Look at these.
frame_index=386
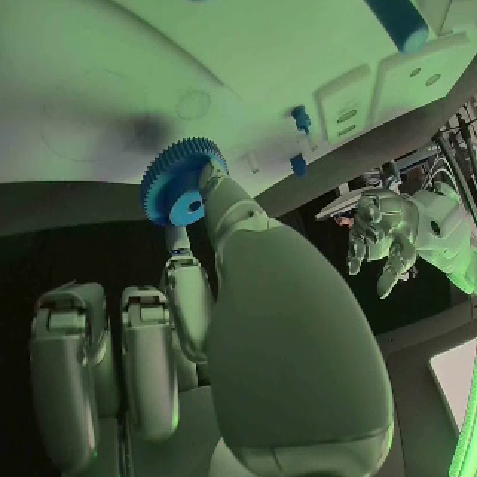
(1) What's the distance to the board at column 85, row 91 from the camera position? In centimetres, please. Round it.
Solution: 7 cm.
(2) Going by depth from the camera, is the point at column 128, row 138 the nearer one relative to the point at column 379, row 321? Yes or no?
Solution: Yes.
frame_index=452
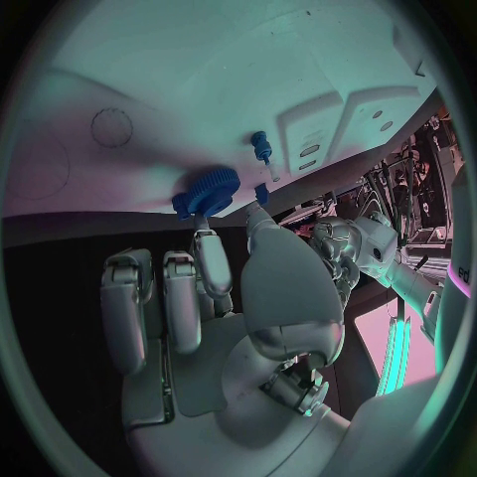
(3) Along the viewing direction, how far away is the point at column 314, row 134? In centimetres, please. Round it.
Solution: 9 cm.
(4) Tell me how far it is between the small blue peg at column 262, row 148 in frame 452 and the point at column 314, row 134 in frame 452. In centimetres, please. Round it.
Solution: 6 cm.
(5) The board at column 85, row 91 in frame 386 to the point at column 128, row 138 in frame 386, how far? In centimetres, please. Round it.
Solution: 5 cm.
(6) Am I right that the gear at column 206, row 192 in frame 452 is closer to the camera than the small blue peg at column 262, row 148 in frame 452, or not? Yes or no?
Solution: No.
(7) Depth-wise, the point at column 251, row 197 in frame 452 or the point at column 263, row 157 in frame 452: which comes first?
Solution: The point at column 263, row 157 in frame 452.
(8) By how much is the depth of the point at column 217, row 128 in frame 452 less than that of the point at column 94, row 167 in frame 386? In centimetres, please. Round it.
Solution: 5 cm.
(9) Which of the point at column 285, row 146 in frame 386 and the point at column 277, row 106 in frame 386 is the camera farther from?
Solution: The point at column 285, row 146 in frame 386.
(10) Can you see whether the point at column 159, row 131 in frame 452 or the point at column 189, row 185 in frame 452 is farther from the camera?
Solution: The point at column 189, row 185 in frame 452.
